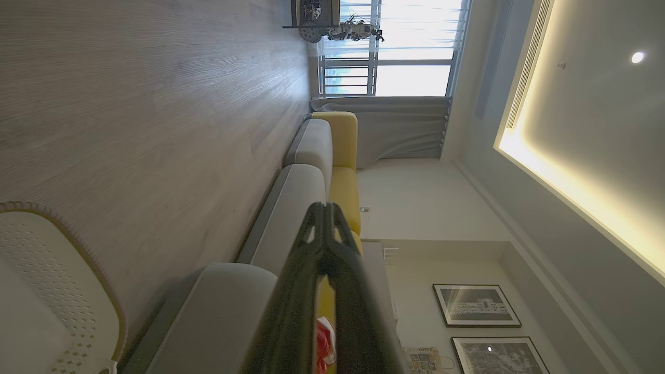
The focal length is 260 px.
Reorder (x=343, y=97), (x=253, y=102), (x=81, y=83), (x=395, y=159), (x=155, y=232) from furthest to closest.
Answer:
(x=395, y=159)
(x=343, y=97)
(x=253, y=102)
(x=155, y=232)
(x=81, y=83)

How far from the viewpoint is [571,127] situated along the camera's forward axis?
2.386 meters

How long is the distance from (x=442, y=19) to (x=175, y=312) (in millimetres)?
4266

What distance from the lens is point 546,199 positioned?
2456 mm

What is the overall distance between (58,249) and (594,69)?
137.69 inches

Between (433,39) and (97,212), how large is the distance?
4.184 m

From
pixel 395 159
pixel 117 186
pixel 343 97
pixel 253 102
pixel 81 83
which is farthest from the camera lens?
pixel 395 159

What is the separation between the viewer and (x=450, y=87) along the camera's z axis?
3.917m

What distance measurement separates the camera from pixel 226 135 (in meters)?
1.092

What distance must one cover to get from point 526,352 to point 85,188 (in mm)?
2754

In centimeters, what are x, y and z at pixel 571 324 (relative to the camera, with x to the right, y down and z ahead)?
(182.2, 110.3, 180.3)

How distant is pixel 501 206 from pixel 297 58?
9.685 ft

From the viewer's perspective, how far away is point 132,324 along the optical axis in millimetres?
589

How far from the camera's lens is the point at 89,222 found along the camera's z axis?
1.600ft

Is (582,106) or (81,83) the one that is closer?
(81,83)

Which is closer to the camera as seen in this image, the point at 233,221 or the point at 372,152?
the point at 233,221

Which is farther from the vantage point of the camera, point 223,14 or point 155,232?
point 223,14

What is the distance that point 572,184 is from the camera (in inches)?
91.62

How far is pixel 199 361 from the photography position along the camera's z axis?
500 millimetres

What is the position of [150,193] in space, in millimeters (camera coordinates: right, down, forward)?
(-471, 38, 659)

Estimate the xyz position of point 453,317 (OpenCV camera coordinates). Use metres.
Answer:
(1.049, 1.180, 2.119)

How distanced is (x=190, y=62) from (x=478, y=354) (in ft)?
8.355

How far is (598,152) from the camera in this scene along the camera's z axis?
6.916 feet
